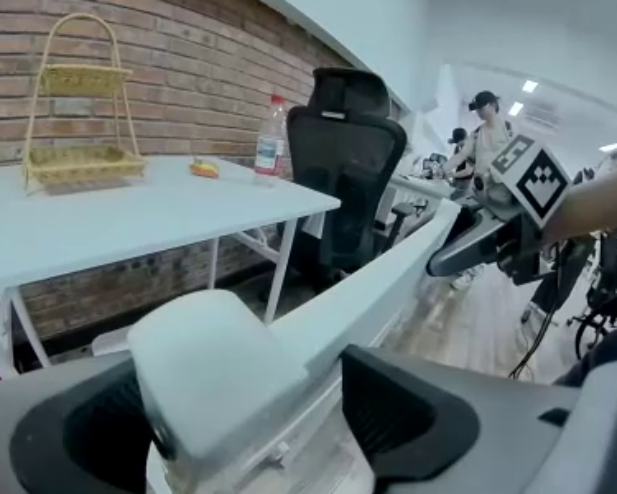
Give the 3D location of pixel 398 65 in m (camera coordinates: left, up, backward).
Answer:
(-0.837, 1.503, -1.826)

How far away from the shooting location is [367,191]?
0.966m

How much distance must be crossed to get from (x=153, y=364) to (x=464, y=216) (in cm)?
36.4

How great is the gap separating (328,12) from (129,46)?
37.16 inches

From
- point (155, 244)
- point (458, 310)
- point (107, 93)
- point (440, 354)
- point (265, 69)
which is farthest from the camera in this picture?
point (458, 310)

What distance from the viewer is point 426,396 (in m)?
0.075

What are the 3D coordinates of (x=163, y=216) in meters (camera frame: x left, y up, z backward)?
(0.213, 0.044, -0.327)

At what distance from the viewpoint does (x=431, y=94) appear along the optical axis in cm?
238.5

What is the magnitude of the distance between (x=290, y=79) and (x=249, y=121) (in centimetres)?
34.3

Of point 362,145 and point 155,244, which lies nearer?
point 155,244

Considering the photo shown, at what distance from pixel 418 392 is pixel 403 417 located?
0.041 feet

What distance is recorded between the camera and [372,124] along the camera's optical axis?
82.4 centimetres

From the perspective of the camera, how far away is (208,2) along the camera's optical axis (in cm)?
59.7

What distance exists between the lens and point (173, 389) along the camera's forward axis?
6.9 centimetres

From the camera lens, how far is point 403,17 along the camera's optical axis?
1.607m

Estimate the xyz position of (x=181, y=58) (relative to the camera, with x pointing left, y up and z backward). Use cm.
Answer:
(40.0, 64.4, -63.5)

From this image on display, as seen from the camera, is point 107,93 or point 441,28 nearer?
point 107,93

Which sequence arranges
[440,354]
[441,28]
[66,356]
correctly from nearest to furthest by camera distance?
[66,356], [440,354], [441,28]

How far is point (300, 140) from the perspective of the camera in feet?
3.288

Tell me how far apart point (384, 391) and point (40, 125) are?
0.873 m

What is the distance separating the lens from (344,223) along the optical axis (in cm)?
106.8

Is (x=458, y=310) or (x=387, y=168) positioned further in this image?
(x=458, y=310)

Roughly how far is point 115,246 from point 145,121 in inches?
25.91
